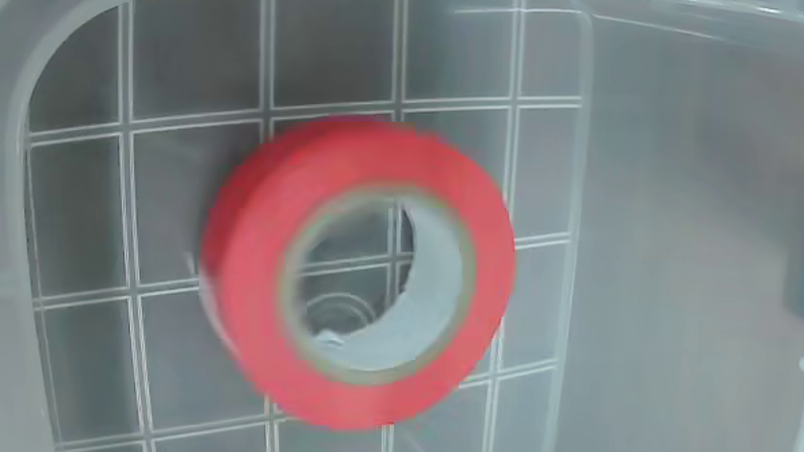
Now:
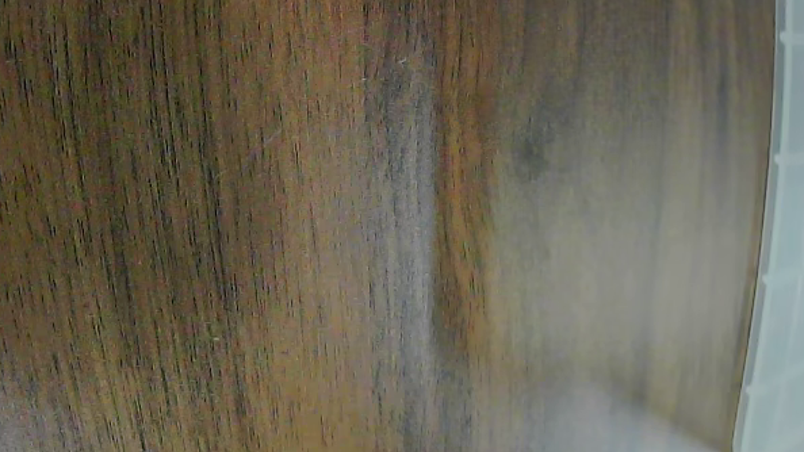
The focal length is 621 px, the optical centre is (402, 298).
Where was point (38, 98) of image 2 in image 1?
out of view
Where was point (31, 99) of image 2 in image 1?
out of view
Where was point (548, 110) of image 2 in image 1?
out of view
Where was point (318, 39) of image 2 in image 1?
out of view
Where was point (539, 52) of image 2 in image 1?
out of view
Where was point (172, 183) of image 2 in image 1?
out of view
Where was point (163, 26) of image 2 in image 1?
out of view
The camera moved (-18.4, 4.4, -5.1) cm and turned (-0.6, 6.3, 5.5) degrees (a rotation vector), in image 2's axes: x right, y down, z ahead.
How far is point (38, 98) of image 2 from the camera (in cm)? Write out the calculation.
Same point in image 1: out of view, so can't triangulate
Estimated depth ≈ 7.3 cm
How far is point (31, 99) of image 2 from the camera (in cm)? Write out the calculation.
Same point in image 1: out of view, so can't triangulate
Estimated depth ≈ 7.2 cm
